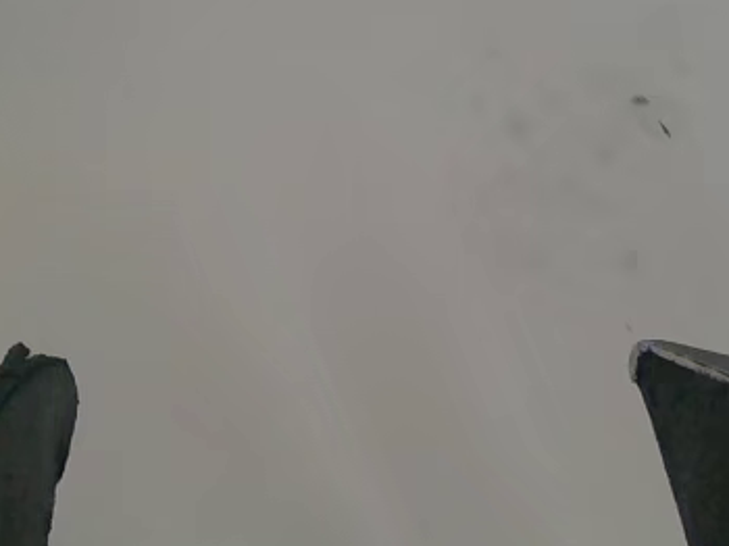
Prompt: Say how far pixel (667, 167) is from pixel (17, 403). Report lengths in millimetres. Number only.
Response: 208

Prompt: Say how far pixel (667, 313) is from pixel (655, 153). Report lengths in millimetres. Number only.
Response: 53

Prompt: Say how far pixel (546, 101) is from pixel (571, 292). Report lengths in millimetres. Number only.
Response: 63

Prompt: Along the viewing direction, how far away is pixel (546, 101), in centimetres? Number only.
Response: 24.5

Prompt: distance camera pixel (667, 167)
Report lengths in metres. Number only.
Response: 0.242

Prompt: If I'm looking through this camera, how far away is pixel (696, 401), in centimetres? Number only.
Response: 9.0

